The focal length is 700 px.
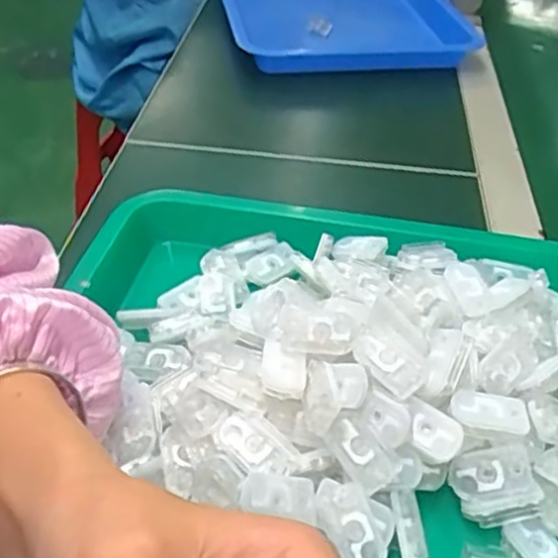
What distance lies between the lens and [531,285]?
411 mm

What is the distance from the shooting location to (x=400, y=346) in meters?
0.342

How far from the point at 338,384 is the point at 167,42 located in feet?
3.241

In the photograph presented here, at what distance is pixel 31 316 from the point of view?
0.284 m

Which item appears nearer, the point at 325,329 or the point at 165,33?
the point at 325,329

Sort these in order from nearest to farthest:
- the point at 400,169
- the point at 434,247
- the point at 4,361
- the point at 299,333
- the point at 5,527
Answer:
the point at 5,527 → the point at 4,361 → the point at 299,333 → the point at 434,247 → the point at 400,169

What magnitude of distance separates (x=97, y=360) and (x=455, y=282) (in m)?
0.202

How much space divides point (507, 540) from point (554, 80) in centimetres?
79.8

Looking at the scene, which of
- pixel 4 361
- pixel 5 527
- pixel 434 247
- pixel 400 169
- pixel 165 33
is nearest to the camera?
pixel 5 527

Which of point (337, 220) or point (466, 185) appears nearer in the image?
point (337, 220)

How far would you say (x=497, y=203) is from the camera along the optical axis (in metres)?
0.639

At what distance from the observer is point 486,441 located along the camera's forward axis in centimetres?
33.5

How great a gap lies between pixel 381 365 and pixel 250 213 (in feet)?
0.566

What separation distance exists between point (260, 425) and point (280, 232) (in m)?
0.181

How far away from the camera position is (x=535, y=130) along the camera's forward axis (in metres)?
1.080

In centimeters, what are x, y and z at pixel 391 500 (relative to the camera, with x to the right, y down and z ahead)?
(5.1, 10.0, 32.0)

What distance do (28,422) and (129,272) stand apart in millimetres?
250

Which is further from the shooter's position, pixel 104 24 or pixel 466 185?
pixel 104 24

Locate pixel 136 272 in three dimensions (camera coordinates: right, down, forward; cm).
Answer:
(-9.8, -0.5, 48.9)

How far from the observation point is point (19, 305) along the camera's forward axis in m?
0.283

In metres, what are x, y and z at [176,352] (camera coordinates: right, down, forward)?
(-0.056, 0.041, 0.394)

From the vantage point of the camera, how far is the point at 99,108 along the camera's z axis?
52.82 inches

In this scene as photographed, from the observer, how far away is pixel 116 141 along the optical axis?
1.508 m
